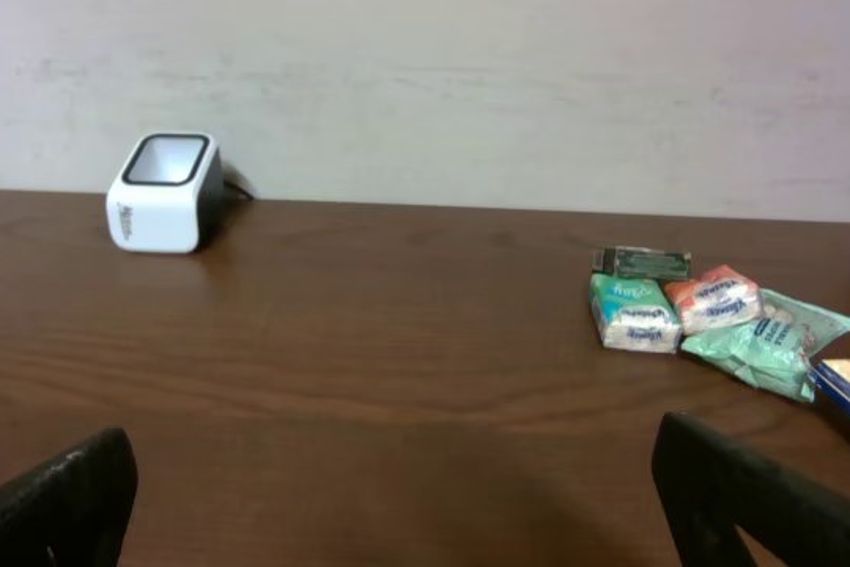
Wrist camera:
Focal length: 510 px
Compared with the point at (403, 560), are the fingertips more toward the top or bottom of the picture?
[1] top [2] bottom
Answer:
[1]
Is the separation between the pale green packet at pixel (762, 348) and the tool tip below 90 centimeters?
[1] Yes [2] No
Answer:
[1]
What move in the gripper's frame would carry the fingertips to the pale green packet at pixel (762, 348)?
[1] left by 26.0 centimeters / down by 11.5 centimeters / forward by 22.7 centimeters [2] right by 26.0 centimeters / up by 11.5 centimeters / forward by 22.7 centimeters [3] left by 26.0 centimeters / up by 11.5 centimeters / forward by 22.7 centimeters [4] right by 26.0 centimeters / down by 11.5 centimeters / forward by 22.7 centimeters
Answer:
[4]
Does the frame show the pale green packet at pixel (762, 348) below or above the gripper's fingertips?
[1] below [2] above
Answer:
[2]
